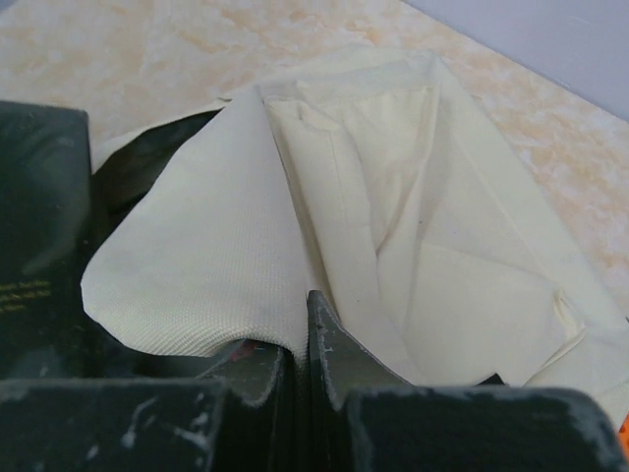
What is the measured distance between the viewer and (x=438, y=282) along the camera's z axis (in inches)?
12.90

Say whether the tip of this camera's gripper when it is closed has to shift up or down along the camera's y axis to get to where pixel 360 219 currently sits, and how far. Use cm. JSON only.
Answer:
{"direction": "up", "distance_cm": 3.4}

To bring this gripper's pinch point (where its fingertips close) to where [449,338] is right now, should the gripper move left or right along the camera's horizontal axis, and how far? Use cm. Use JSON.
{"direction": "right", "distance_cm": 10.3}

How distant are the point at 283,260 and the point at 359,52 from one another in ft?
1.058

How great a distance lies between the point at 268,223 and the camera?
0.474 ft

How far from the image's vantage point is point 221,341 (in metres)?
0.102

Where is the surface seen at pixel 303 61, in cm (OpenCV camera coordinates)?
(-1.2, -18.5, 45.1)

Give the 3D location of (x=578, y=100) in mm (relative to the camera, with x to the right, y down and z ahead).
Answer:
(281, -144, 447)

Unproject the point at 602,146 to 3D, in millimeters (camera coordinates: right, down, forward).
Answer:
(295, -92, 429)

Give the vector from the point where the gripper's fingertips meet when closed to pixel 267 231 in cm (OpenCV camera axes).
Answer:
(-1.2, -2.3, -0.9)

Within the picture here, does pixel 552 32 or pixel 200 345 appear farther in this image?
pixel 552 32

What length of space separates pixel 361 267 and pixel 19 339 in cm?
20.6

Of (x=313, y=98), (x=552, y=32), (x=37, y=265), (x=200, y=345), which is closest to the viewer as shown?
(x=200, y=345)

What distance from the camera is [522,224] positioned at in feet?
1.101

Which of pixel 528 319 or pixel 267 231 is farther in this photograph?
pixel 528 319

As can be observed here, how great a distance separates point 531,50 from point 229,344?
0.479m

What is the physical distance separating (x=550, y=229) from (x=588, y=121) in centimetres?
18.5

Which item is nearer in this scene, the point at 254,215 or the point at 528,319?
the point at 254,215

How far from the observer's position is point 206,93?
432mm

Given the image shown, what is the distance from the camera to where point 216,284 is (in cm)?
11.7

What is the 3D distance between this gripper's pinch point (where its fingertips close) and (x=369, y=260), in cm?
16.8

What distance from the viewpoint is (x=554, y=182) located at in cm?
41.2

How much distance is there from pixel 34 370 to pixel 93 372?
26 millimetres

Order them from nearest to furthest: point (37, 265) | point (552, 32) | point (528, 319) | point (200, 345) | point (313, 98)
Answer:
1. point (200, 345)
2. point (37, 265)
3. point (528, 319)
4. point (313, 98)
5. point (552, 32)

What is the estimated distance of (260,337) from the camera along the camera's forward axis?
10.0 centimetres

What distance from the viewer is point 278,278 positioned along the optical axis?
12.3cm

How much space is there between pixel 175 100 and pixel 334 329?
38.9 cm
